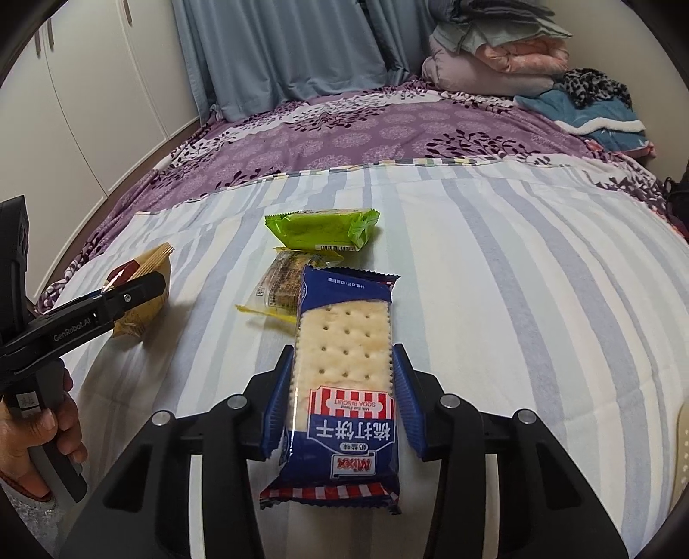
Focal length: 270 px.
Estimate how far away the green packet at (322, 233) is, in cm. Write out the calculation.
Actual size ~ 2.7 cm
Edge pixels: (322, 210), (323, 250)
Size in the image = sqrt((323 - 322)**2 + (250 - 210)**2) = 40 px
Distance = focal length * actual size / size in the image = 270 * 2.7 / 40 = 18.2 cm
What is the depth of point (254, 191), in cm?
48.0
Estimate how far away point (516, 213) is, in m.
0.218
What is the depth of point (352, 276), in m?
0.135
